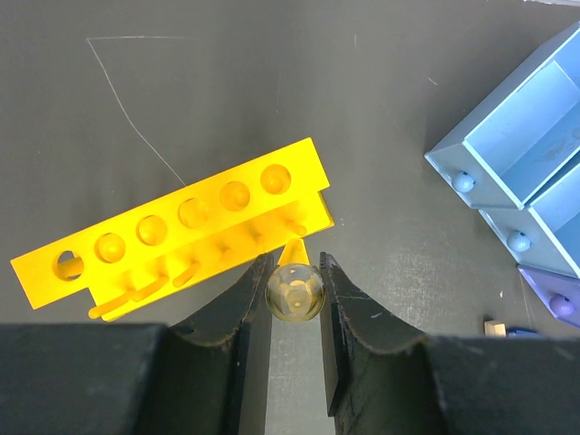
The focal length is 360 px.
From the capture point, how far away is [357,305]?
0.297ft

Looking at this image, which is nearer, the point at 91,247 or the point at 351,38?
the point at 91,247

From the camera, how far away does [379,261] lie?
356 mm

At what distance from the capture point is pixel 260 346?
10.4 centimetres

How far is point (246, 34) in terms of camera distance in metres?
0.344

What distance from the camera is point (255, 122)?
34.6 cm

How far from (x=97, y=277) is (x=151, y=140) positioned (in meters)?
0.146

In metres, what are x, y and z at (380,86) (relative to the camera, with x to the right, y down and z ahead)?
(0.090, -0.129, 0.351)

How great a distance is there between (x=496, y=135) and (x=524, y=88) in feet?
0.181

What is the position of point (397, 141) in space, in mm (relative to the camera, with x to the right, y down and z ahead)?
(106, -75, 353)

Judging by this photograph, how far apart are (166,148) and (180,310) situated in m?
0.158

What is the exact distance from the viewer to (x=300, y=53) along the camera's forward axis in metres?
0.347

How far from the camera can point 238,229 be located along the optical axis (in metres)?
0.331

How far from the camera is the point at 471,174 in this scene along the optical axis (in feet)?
1.017

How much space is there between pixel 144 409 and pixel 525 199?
32.8 cm

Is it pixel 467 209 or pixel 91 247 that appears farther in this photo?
pixel 467 209

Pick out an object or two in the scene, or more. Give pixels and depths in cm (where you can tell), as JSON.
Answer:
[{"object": "clear glass tube", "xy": [294, 291]}, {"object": "yellow tube rack", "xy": [175, 231], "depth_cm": 25.7}]

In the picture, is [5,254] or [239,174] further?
[5,254]
